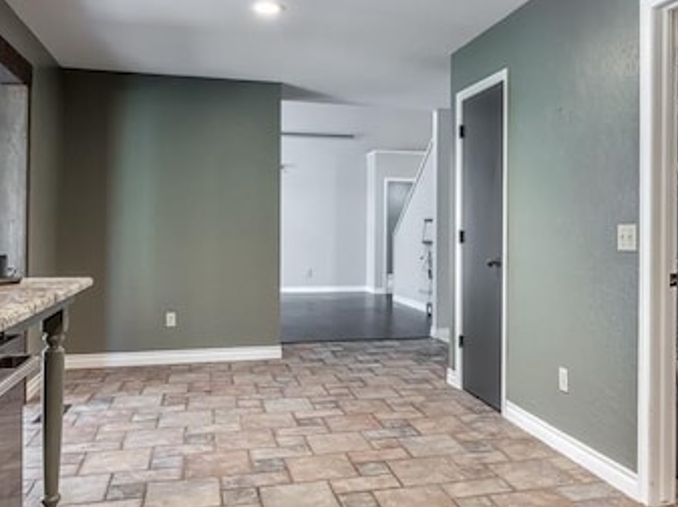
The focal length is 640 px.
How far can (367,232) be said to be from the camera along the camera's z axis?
10936 millimetres

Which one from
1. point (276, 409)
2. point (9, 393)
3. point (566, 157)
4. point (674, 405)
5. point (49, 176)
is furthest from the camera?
point (49, 176)

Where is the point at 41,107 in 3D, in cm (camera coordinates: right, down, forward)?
(-203, -100, 444)

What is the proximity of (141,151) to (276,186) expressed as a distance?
43.1 inches

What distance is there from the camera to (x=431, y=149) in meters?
7.13

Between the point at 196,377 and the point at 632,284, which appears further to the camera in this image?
the point at 196,377

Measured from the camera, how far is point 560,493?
2653 millimetres

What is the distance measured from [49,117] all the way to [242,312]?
81.1 inches

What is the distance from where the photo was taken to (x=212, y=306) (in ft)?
17.3

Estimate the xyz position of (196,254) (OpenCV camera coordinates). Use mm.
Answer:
(-1151, 2, 5257)

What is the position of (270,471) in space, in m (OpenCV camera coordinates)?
(-0.30, 0.98, 2.93)

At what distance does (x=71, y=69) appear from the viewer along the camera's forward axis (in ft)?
16.5

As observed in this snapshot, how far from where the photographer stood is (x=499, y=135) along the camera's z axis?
3829 mm

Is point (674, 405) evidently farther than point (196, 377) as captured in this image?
No

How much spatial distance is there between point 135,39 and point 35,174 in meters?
1.11

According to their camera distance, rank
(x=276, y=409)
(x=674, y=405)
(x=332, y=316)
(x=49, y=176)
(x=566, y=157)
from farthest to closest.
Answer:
(x=332, y=316)
(x=49, y=176)
(x=276, y=409)
(x=566, y=157)
(x=674, y=405)

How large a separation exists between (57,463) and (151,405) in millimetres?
1514

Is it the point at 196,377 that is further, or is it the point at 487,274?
the point at 196,377

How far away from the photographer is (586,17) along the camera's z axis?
2909mm

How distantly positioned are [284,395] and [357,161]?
697 cm

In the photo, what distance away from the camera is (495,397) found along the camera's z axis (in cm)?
386

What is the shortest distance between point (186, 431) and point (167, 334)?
1.83 m

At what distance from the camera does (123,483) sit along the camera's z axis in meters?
2.79
